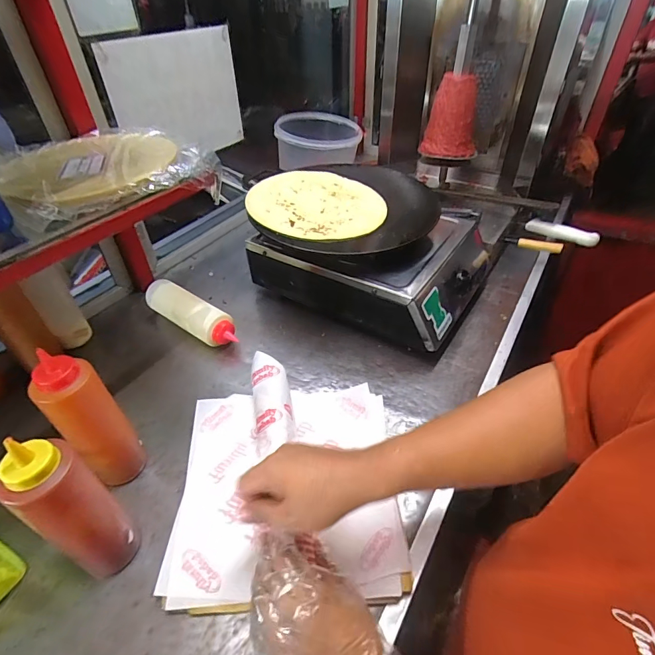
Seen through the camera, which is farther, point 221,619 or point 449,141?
point 449,141

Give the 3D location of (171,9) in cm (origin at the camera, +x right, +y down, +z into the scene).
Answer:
(-42.2, -86.0, 108.2)

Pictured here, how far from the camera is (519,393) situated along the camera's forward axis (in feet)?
1.305

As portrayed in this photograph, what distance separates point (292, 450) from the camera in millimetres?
369

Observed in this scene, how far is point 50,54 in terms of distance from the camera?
21.85 inches

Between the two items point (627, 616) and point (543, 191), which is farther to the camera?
point (543, 191)

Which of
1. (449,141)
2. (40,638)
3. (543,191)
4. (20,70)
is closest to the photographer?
(40,638)

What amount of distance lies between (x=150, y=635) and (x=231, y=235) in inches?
29.73

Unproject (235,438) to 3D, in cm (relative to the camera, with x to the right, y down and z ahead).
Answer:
(-12.3, 14.9, 53.7)

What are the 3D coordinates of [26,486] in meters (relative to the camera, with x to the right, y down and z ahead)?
(-0.237, 0.125, 0.315)

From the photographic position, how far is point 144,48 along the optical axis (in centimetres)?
65.7

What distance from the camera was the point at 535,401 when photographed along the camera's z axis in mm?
383

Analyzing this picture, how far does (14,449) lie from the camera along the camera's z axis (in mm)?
313

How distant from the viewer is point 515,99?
0.957 m

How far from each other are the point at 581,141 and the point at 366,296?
0.848m

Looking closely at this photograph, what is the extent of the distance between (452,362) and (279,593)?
0.425 metres

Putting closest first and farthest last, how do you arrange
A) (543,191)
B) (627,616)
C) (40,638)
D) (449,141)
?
(627,616) → (40,638) → (449,141) → (543,191)

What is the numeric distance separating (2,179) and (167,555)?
18.97 inches

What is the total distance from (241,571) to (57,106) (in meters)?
0.681

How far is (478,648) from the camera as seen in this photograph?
33.3cm

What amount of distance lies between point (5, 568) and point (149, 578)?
0.151 m

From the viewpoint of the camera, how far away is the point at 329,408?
0.583 metres
